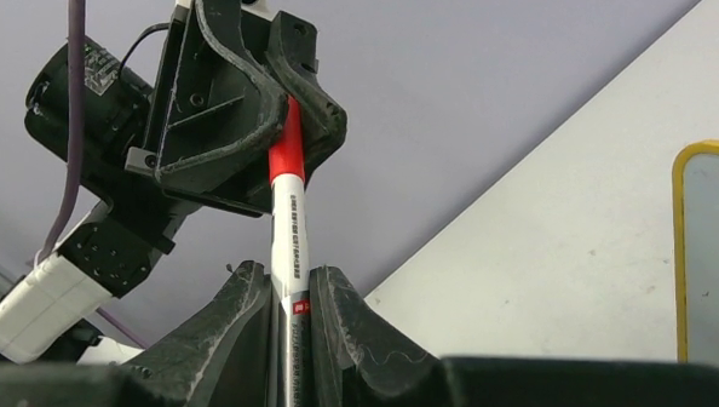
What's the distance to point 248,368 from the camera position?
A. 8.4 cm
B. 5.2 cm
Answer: A. 8.4 cm
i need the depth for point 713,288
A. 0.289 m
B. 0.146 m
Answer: A. 0.289 m
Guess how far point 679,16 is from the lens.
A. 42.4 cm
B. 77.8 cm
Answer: B. 77.8 cm
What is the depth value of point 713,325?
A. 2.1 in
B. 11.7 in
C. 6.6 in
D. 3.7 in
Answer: B. 11.7 in
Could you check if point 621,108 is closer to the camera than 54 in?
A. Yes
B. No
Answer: A. Yes
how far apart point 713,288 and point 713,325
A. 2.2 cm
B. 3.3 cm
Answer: A. 2.2 cm
